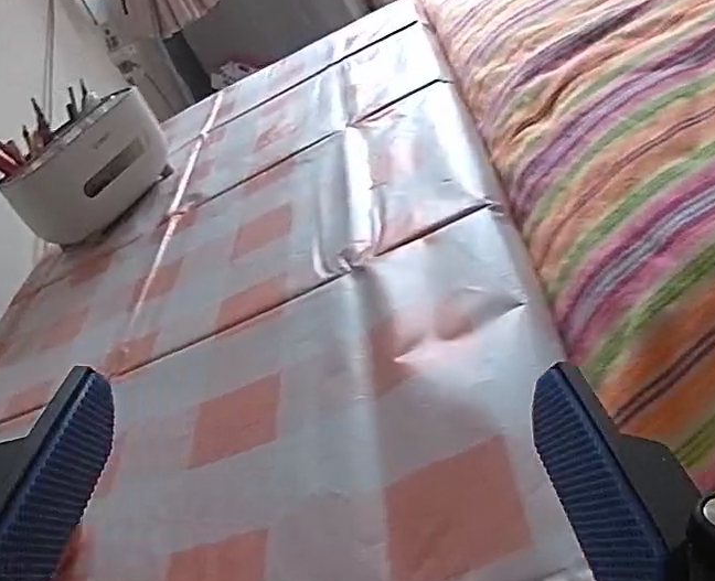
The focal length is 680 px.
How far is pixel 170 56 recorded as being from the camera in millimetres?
2006

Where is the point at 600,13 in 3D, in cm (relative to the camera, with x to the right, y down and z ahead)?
(21.9, -23.8, 53.7)

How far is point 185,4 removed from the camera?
169.7 centimetres

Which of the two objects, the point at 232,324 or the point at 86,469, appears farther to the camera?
the point at 232,324

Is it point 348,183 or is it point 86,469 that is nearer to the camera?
point 86,469

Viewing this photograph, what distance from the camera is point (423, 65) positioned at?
68.7 centimetres

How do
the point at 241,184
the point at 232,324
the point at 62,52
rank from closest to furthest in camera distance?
the point at 232,324
the point at 241,184
the point at 62,52

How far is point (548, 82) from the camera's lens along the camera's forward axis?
0.501 m

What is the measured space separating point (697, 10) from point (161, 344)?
1.576ft

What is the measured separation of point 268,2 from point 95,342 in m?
1.799

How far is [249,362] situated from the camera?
0.416 m

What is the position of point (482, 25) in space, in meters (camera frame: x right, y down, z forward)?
(0.144, -0.293, 0.711)

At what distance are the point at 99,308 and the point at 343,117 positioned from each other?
0.309 meters

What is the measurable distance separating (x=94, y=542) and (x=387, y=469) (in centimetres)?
17.7

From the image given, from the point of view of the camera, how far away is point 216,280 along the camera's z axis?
528 mm

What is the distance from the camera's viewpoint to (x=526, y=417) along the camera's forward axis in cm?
27.4

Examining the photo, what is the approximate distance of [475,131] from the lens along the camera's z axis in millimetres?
525
